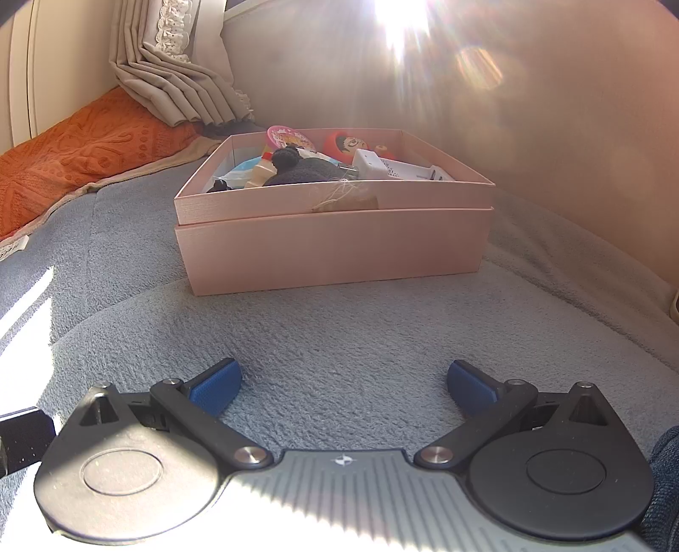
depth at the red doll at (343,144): 11.5 inches
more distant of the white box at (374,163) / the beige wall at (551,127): the beige wall
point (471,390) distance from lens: 4.0 inches
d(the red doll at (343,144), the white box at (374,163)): 4.3 inches
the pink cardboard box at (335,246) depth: 7.1 inches
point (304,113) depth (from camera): 18.7 inches
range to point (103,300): 6.8 inches
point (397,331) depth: 6.3 inches
